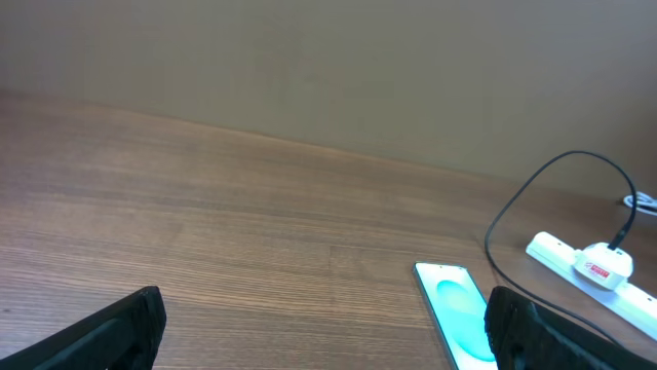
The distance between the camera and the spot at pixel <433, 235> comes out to 18 inches.
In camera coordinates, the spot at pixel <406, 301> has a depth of 14 inches.
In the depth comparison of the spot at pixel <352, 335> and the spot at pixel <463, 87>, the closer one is the spot at pixel <352, 335>.
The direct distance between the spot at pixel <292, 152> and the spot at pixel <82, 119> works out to 13 inches.
